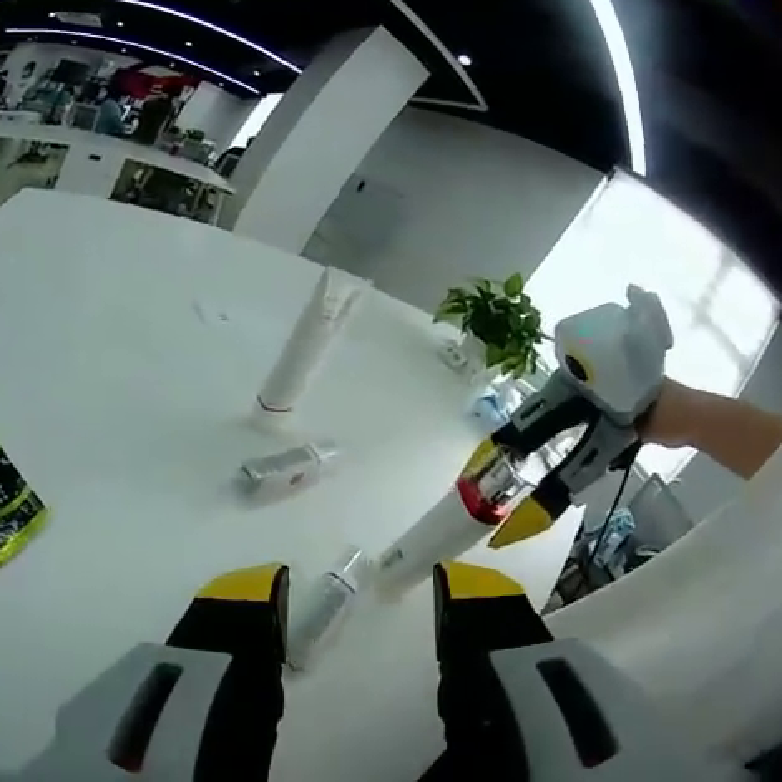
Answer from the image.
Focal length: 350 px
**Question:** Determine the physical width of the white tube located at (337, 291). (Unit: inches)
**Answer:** 1.6 in

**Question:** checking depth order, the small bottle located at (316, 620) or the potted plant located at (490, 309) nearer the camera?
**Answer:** the small bottle

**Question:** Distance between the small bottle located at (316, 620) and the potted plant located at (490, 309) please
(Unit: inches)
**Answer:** 39.8 in

